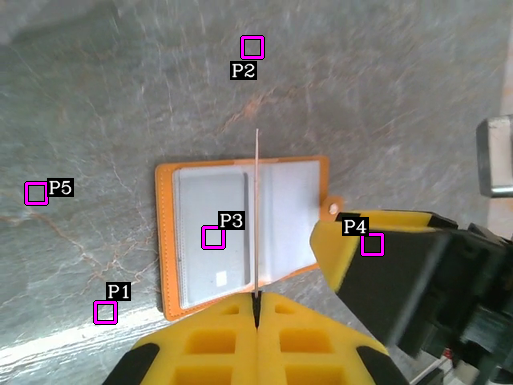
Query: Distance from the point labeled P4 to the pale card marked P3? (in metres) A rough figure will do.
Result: 0.11 m or so.
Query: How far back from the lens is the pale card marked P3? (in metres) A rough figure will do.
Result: About 0.22 m from the camera.
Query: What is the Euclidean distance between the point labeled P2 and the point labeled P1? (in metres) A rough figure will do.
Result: Looks like 0.20 m.
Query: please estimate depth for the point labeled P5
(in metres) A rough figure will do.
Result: 0.16 m.
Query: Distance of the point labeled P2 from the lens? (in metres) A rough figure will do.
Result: Around 0.23 m.
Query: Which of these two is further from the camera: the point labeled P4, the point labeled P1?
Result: The point labeled P1 is the more distant one.
